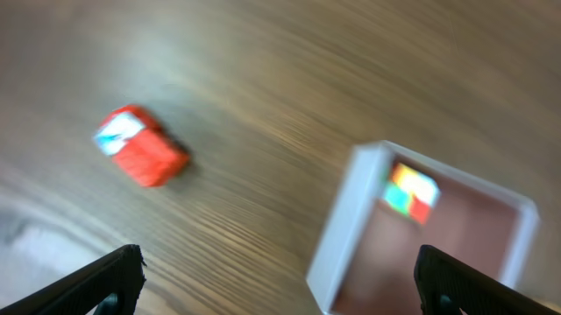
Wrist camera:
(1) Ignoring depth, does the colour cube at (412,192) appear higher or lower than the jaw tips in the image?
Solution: higher
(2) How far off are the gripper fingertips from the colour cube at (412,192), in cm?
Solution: 28.9 centimetres
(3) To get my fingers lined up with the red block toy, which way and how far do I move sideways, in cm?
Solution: 15.5 centimetres left
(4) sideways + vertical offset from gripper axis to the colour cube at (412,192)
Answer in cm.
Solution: 15.6 centimetres right; 11.4 centimetres down
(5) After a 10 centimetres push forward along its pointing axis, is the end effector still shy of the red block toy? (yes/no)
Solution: yes
